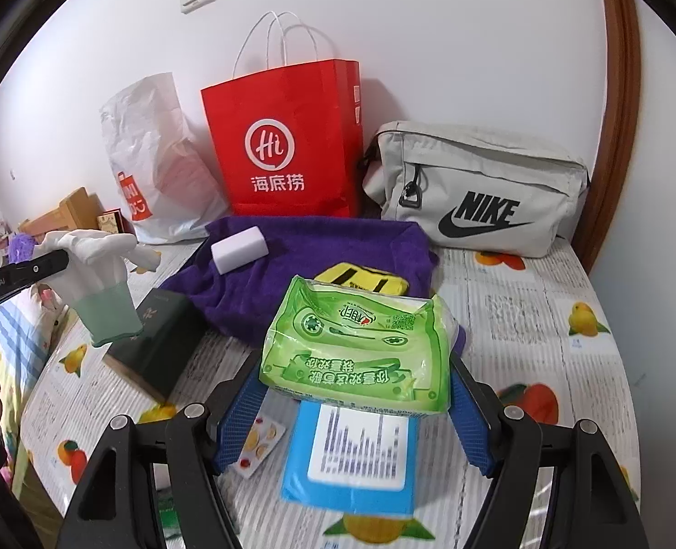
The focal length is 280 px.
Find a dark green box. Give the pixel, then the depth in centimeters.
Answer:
[159, 336], 25.1 centimeters

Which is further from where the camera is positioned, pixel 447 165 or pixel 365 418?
pixel 447 165

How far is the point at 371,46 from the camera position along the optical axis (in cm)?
35.3

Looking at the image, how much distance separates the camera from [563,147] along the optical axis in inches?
14.28

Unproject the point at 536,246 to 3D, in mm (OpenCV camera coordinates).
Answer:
(307, -45, 356)

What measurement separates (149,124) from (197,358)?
372 mm

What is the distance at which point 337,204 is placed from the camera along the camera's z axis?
0.427 metres

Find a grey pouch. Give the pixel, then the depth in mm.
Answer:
[476, 190], 338 mm

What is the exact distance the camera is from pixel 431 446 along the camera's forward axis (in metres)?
0.203

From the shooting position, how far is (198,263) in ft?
1.310

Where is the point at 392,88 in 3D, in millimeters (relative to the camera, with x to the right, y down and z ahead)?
(87, -318, 397)

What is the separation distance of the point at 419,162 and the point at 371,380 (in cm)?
33.9

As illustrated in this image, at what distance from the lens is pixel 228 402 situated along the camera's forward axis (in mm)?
78

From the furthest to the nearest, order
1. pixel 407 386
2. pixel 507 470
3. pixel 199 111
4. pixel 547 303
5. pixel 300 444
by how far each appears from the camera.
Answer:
pixel 199 111 > pixel 547 303 > pixel 300 444 > pixel 407 386 > pixel 507 470

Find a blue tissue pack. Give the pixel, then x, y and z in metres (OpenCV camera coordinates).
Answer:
[353, 460], at (0.008, 0.123, 0.156)

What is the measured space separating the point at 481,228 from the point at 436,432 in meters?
0.281

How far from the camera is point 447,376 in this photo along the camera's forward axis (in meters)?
0.094

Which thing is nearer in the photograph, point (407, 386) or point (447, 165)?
point (407, 386)

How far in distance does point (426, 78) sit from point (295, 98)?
0.227m

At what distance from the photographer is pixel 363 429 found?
0.173m

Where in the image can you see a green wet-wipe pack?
(358, 341)
